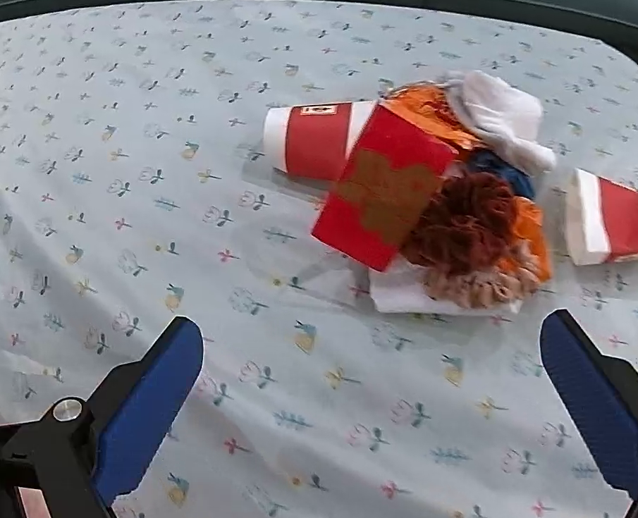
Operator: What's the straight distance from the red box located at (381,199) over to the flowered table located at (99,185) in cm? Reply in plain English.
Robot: The distance from the red box located at (381,199) to the flowered table located at (99,185) is 25.6cm.
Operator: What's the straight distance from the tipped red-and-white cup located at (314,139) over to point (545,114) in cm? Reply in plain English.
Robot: The distance from the tipped red-and-white cup located at (314,139) to point (545,114) is 24.0cm.
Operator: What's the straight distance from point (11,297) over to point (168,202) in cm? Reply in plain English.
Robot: The distance from point (11,297) to point (168,202) is 16.7cm.
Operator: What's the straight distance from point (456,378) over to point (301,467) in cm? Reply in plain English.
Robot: The distance from point (456,378) to point (301,467) is 11.4cm.
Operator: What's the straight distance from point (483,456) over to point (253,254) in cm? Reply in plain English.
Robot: The distance from point (483,456) to point (253,254) is 21.1cm.
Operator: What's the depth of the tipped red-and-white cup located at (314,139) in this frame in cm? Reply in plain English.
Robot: The distance from the camera to the tipped red-and-white cup located at (314,139) is 32.1cm.
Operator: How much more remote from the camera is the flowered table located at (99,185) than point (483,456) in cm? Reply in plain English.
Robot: Along the optical axis, the flowered table located at (99,185) lies beyond point (483,456) by 10.9cm.
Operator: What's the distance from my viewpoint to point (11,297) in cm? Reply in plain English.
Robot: The z-distance from the camera to point (11,297) is 30.2cm.
